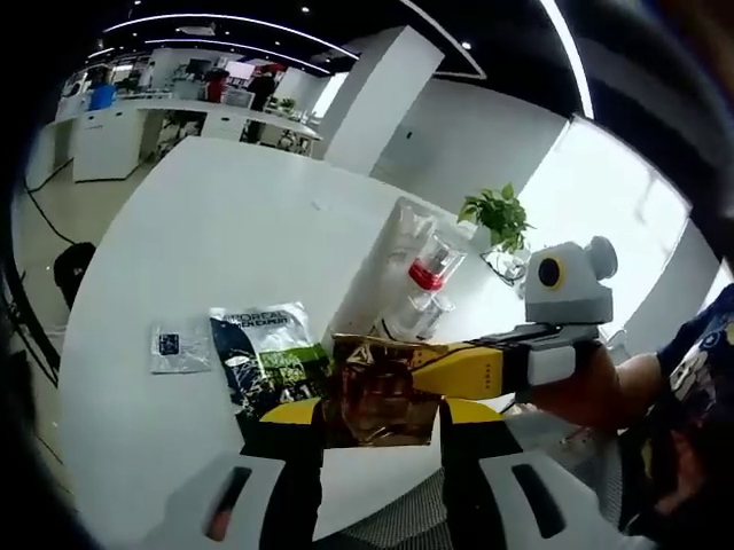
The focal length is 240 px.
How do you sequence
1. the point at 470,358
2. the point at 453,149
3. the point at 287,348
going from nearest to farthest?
the point at 470,358 < the point at 287,348 < the point at 453,149

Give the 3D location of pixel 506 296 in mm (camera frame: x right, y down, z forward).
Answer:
(478, 24, 820)

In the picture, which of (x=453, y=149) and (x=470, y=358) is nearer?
(x=470, y=358)

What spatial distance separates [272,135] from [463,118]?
3.411 meters

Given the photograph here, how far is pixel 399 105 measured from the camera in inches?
89.04

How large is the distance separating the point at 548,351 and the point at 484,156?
2966mm

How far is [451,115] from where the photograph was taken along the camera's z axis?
2.558 m

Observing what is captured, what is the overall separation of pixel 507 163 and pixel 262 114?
293.4cm

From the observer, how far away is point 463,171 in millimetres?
2533

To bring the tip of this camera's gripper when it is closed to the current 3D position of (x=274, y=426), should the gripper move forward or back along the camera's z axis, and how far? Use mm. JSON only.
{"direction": "back", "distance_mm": 51}

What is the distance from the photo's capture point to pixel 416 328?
8.41 inches

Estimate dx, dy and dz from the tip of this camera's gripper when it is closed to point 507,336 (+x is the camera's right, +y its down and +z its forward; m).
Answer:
(0.095, -0.017, 0.030)

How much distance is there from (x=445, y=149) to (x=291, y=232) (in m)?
3.009

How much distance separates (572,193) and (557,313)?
2.572m

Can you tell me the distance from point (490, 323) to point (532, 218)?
2.169 m

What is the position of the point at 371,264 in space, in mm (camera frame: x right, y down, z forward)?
(-6, -21, 195)

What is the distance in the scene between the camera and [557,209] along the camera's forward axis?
1.848 meters

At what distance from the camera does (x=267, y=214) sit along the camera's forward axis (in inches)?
16.71

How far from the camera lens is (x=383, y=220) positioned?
2.348 feet

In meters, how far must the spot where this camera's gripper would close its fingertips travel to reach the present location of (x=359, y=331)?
0.112

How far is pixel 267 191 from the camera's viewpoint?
1.650 ft

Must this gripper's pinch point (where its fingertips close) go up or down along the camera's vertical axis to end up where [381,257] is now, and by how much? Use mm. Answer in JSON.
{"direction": "up", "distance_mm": 76}

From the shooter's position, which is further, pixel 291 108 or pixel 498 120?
pixel 291 108

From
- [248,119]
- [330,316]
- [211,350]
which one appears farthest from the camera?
[248,119]

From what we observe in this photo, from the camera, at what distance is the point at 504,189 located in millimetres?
1056

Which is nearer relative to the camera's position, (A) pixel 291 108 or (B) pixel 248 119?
(B) pixel 248 119

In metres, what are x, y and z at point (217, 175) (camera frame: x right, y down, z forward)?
(-0.395, -0.279, 0.448)
